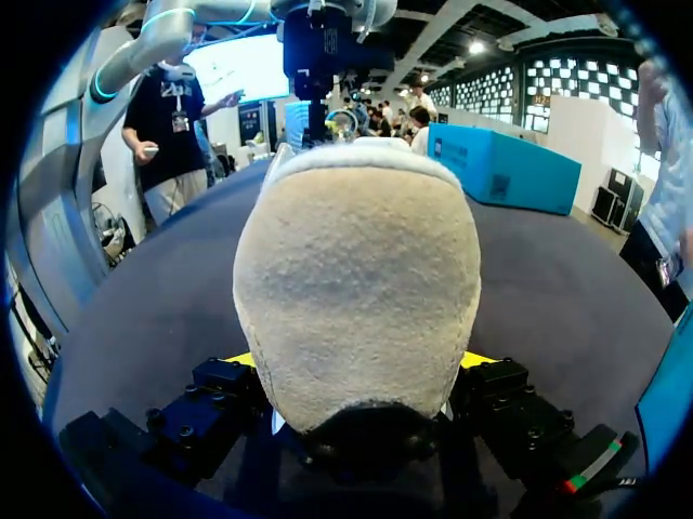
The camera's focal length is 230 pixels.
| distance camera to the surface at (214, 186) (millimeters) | 518 |
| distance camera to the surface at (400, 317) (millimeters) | 54 |
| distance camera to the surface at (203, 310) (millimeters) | 160 |
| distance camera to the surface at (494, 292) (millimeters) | 182 |
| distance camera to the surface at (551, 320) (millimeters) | 147 |
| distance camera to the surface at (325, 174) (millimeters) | 51 |
